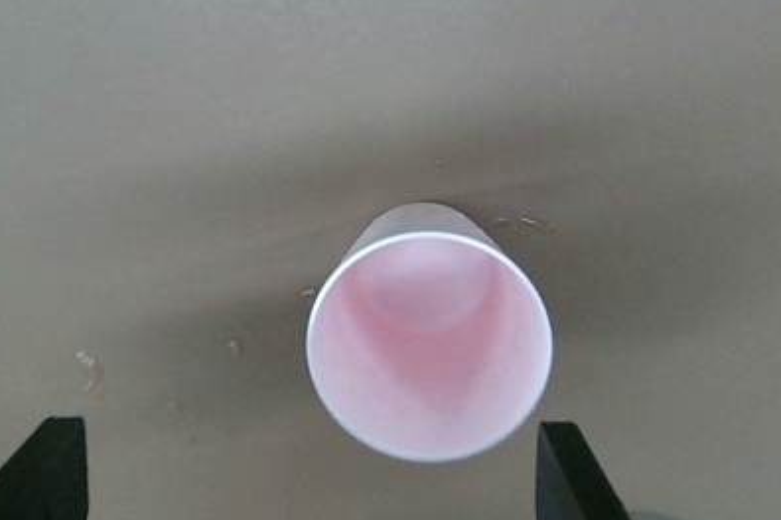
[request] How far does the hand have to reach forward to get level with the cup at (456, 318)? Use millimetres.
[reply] 155 millimetres
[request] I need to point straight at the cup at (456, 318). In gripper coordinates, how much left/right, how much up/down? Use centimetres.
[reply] 4.9 centimetres right, 2.2 centimetres down
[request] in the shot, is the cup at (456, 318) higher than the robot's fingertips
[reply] yes
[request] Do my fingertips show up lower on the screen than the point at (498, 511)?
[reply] no
